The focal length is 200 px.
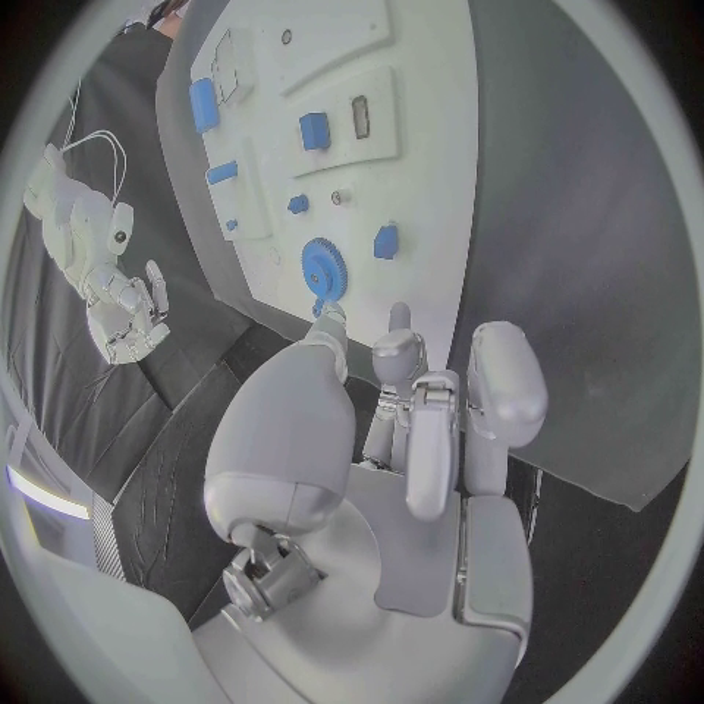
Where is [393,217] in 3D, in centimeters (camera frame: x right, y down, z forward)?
(3.1, -8.8, 14.3)

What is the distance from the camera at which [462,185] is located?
0.328ft

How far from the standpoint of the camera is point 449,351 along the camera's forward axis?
0.576 ft

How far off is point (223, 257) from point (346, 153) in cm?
42.9

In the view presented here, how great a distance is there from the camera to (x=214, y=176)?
0.164m

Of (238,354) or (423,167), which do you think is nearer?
(423,167)

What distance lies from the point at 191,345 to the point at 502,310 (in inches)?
58.87

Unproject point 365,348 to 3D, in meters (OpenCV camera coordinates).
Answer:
(0.014, -0.008, 0.261)

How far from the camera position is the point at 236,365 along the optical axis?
111.7 cm

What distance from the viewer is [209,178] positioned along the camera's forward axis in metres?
0.161

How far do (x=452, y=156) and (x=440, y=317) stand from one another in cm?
10.3

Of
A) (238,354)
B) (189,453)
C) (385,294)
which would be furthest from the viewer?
(238,354)

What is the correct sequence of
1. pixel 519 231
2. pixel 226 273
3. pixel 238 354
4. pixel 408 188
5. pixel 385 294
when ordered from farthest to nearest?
pixel 238 354 > pixel 226 273 > pixel 385 294 > pixel 408 188 > pixel 519 231

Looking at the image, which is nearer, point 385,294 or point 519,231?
point 519,231

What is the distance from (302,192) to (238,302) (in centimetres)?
43.2

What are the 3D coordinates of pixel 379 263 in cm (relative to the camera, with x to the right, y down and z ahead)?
(2.2, -6.9, 17.7)

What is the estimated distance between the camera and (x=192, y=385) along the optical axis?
1.140 metres

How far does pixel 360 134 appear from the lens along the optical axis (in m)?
0.109

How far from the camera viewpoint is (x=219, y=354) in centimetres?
116.0

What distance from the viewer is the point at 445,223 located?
0.122 meters

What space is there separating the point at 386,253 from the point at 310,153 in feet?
0.335

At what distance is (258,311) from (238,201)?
24.8 centimetres

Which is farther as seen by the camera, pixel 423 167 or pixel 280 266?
pixel 280 266
